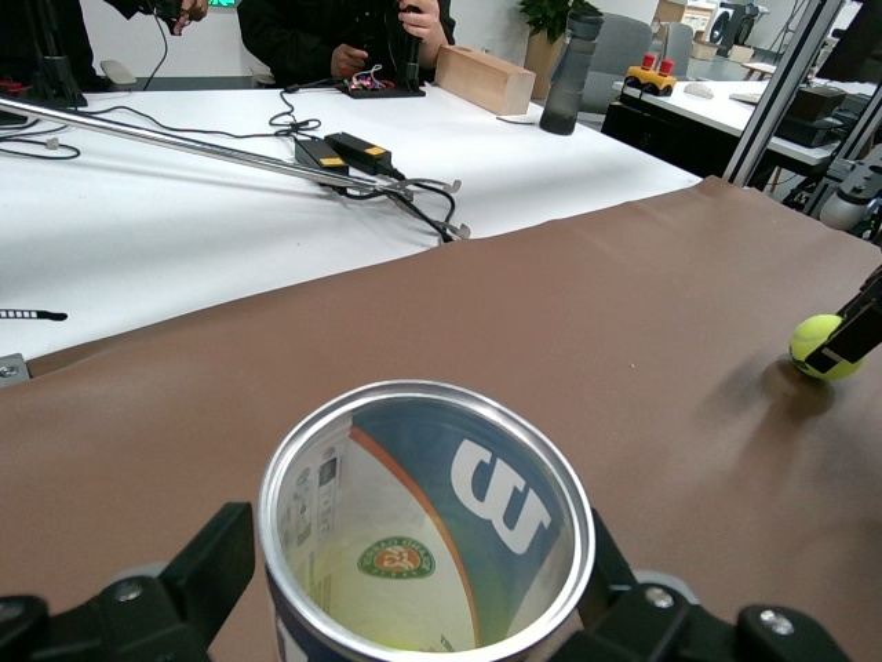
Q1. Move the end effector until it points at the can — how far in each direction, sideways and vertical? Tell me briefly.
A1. Roughly 0.004 meters to the right and 0.000 meters up.

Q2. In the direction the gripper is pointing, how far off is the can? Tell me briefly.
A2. About 0.009 meters along the axis.

